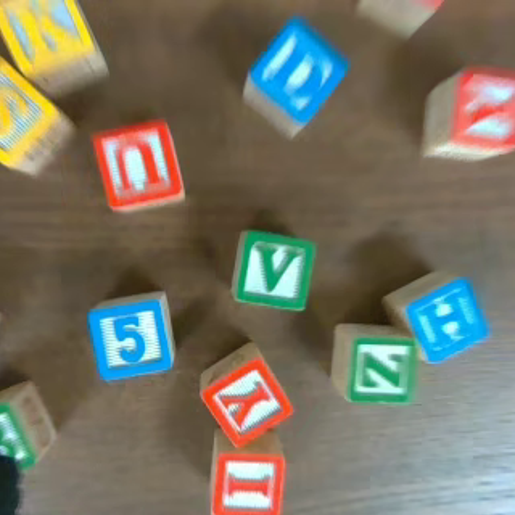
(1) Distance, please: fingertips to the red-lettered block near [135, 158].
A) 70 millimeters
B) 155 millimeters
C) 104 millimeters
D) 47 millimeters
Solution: B
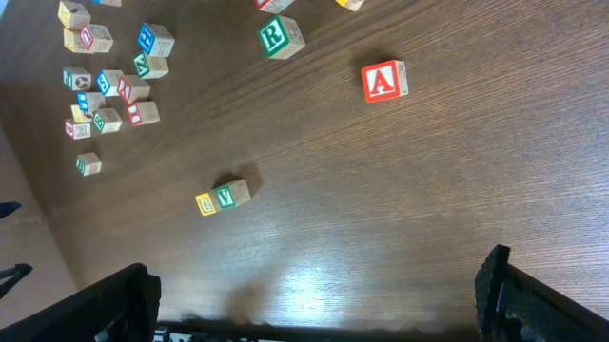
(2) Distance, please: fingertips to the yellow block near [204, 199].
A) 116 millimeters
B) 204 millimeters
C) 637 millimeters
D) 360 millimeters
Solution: D
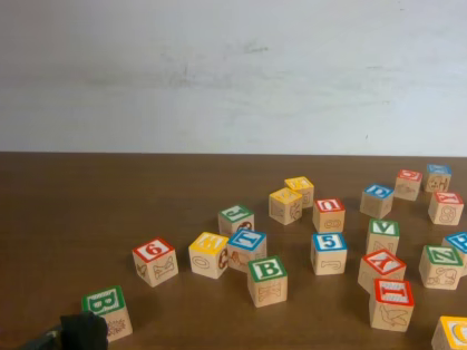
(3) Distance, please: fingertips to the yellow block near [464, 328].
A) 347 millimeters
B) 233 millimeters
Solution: B
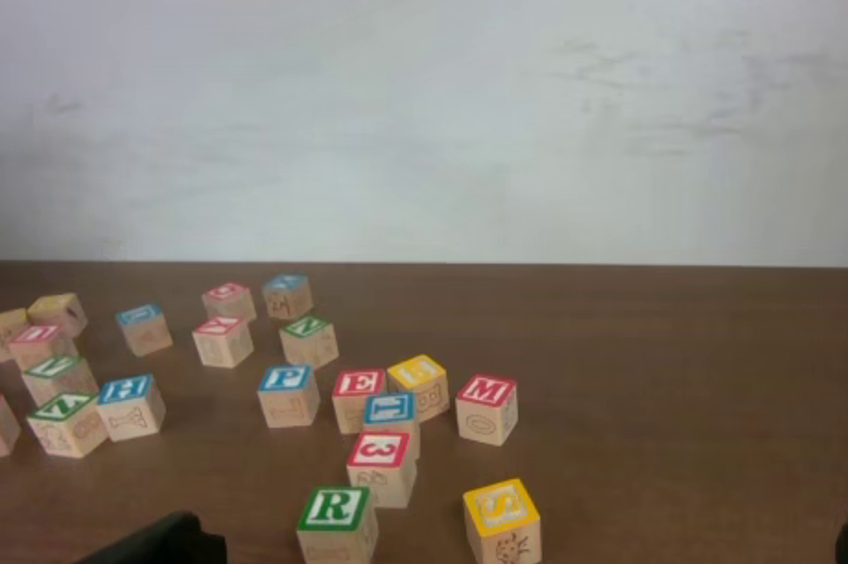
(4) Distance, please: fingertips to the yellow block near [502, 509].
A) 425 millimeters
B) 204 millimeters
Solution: B
